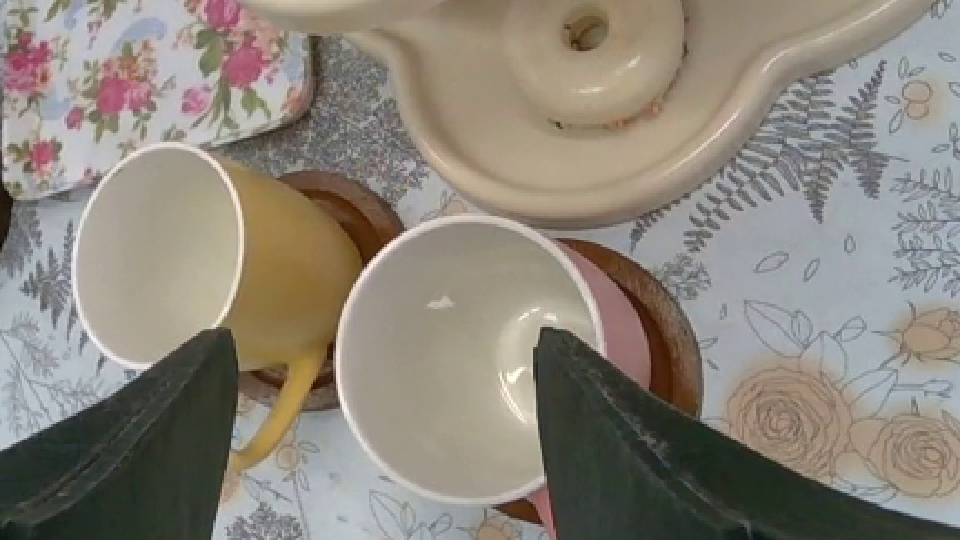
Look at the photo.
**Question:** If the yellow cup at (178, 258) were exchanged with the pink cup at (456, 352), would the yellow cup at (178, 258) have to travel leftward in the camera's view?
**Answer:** no

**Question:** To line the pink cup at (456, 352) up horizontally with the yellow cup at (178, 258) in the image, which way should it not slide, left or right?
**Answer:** right

